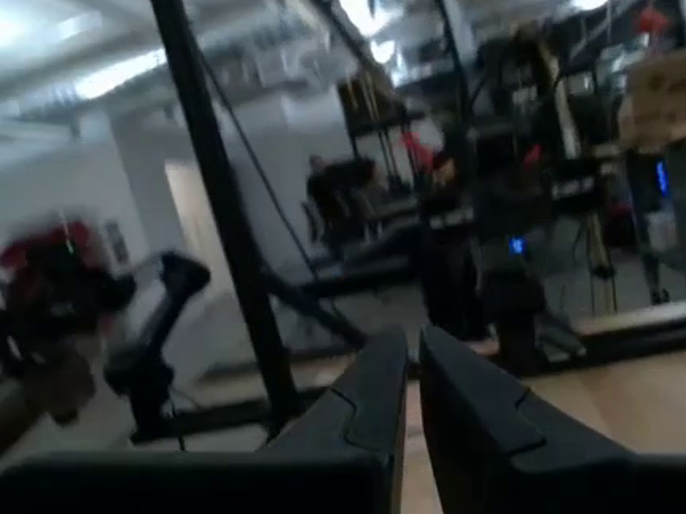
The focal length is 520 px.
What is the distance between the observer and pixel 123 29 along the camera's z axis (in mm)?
4216

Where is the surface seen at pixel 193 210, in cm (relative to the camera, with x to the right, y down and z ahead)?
(-148.2, -45.8, 517.3)

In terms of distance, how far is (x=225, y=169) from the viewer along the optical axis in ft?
2.431

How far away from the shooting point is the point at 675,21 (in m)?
3.365

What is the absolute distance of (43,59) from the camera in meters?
4.247

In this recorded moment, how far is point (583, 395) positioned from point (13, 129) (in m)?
5.425

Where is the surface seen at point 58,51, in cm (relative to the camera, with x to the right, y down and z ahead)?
(-230.6, -166.3, 421.7)

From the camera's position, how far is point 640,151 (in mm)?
2311

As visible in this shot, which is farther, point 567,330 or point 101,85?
point 101,85

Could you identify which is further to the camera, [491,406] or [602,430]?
[602,430]

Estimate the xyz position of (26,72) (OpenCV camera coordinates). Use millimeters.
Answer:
(-2620, -1528, 4315)

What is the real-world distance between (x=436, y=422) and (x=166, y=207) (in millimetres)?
5342

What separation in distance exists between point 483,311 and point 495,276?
0.052m

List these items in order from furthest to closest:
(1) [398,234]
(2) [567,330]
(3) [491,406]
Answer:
1. (1) [398,234]
2. (2) [567,330]
3. (3) [491,406]

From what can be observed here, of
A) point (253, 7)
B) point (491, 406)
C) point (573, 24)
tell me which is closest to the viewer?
point (491, 406)

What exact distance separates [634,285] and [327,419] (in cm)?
321.2

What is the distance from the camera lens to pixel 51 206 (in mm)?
4817

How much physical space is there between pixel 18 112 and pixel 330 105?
281.9 centimetres

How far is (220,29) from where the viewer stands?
4318 mm

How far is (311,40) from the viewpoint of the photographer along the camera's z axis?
4.368 meters

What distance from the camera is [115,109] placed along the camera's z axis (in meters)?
5.034

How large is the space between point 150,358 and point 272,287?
266mm

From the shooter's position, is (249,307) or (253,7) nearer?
(249,307)
